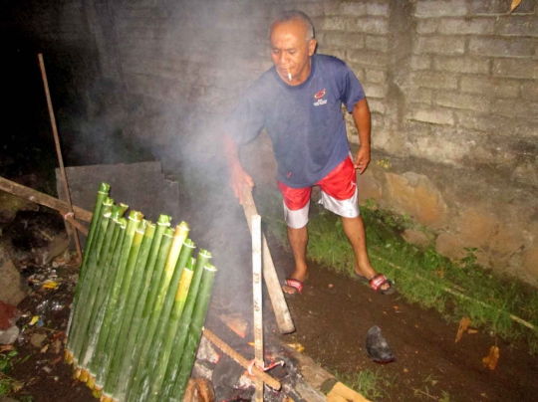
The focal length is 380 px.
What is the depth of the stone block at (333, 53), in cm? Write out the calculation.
Endpoints: (317, 48), (347, 57)
Actual span ≈ 38.3 cm
Span in pixels = √((347 − 317)² + (57 − 48)²) = 31 px
Depth = focal length × actual span ÷ span in pixels = 380 × 38.3 ÷ 31 = 469.5 cm
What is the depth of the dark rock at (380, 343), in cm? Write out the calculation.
Endpoints: (371, 326), (390, 362)
Actual span ≈ 38.0 cm
Span in pixels = √((390 − 371)² + (362 − 326)²) = 41 px
Depth = focal length × actual span ÷ span in pixels = 380 × 38.0 ÷ 41 = 352.2 cm
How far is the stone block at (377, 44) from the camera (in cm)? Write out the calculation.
Endpoints: (364, 41), (387, 44)
Actual span ≈ 26.1 cm
Span in pixels = √((387 − 364)² + (44 − 41)²) = 23 px
Depth = focal length × actual span ÷ span in pixels = 380 × 26.1 ÷ 23 = 431.2 cm
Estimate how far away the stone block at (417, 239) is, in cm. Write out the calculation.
Endpoints: (401, 233), (430, 242)
Actual span ≈ 39.2 cm
Span in pixels = √((430 − 401)² + (242 − 233)²) = 30 px
Depth = focal length × actual span ÷ span in pixels = 380 × 39.2 ÷ 30 = 496.5 cm
